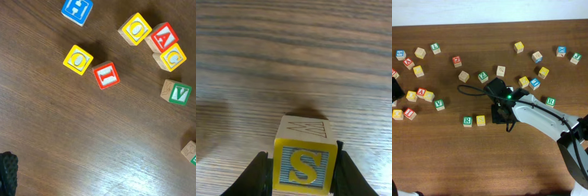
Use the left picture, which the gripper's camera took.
Estimate the left/right move needed to align the gripper with the green-faced cube located at x=195, y=154.
(A) right: 0.166 metres
(B) left: 0.166 metres
Answer:
A
If the hand keeps moving straight where it points, how far until the fingertips are level with the green-faced cube located at x=195, y=154?
(A) 0.171 metres
(B) 0.328 metres
(C) 0.089 metres
(D) 0.046 metres
Answer:
A
